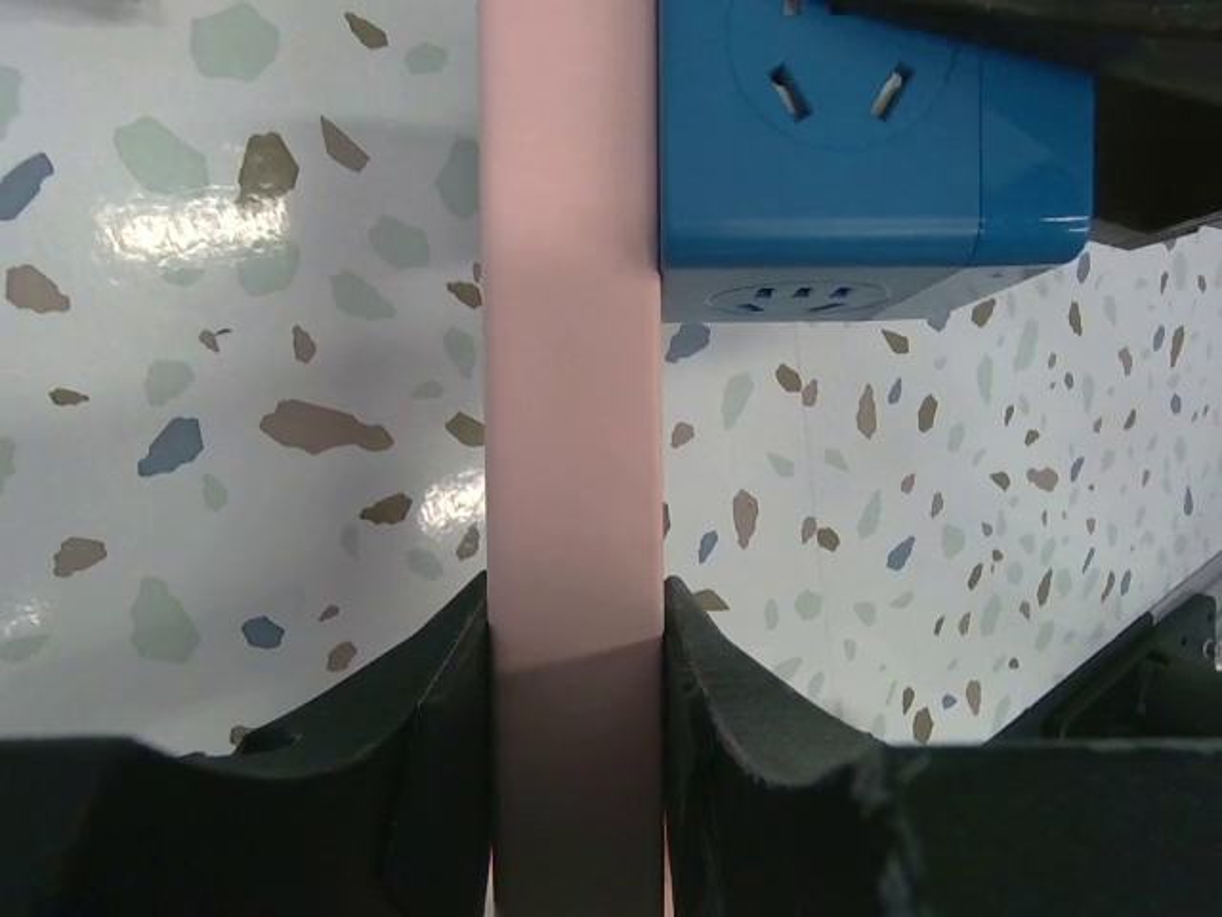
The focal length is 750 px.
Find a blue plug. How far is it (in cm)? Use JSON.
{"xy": [863, 167], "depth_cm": 9.8}
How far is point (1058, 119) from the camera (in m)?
0.098
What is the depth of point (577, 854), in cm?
11.1
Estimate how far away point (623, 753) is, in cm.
11.0
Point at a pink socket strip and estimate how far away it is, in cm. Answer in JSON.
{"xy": [569, 85], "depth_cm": 9.9}
